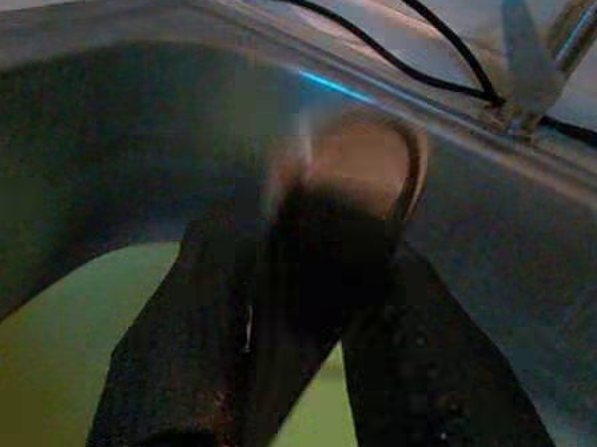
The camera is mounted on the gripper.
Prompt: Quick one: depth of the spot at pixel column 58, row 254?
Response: 30 cm.

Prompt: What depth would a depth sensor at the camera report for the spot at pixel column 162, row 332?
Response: 6 cm.

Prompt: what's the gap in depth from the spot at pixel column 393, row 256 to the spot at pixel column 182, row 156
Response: 27 cm.

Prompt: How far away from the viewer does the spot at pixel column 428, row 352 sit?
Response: 7 cm.

